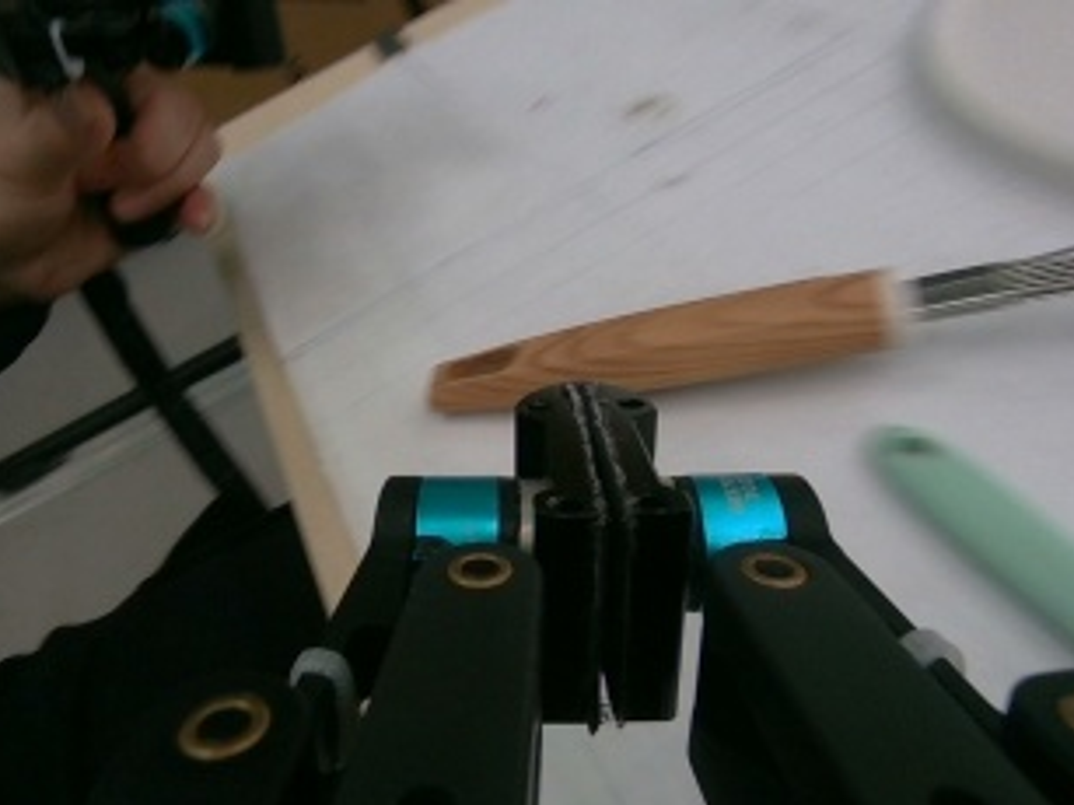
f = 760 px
The wooden handle @ 816,320 has a width of 2 centimeters.
The z-distance from the camera to the wooden handle @ 816,320 is 17 centimeters.
The longest side of the wooden handle @ 816,320 is approximately 12 centimeters.
